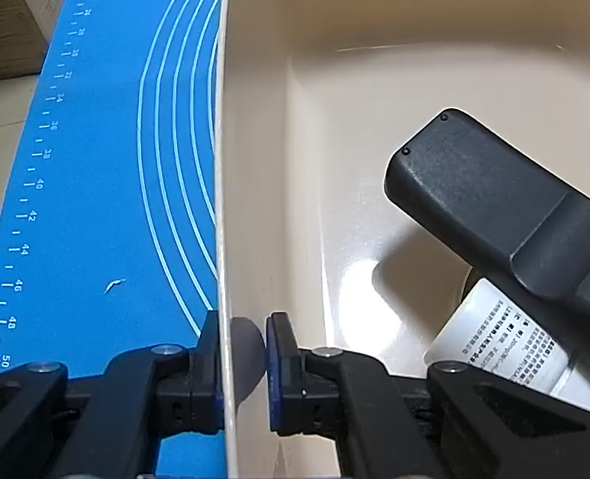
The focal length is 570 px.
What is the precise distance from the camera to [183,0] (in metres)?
0.34

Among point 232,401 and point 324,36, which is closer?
point 232,401

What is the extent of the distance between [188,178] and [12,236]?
9.7 centimetres

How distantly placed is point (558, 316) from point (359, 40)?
19.2 centimetres

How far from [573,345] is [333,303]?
4.11 inches

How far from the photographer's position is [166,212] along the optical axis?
266 millimetres

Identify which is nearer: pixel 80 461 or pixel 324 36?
pixel 80 461

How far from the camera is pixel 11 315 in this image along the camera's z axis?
9.68 inches

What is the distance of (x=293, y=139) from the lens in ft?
0.88

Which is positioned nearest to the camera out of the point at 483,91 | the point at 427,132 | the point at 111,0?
the point at 427,132

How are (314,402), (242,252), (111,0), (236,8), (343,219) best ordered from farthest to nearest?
(111,0) → (343,219) → (236,8) → (242,252) → (314,402)

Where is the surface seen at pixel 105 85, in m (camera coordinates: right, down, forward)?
(-0.109, -0.088, 0.308)

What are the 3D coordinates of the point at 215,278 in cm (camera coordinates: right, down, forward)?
(-3.5, 1.8, 25.0)

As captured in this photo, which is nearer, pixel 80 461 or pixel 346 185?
pixel 80 461

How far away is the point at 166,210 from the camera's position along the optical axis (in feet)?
0.88

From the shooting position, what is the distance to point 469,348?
0.565 feet

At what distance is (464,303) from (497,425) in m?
0.11

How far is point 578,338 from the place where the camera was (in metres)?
0.16

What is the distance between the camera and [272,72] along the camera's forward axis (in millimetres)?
230

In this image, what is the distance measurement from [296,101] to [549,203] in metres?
0.14

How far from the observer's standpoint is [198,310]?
0.796 feet

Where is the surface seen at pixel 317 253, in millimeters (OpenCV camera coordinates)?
(10, 6, 247)

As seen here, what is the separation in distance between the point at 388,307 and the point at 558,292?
8.4cm
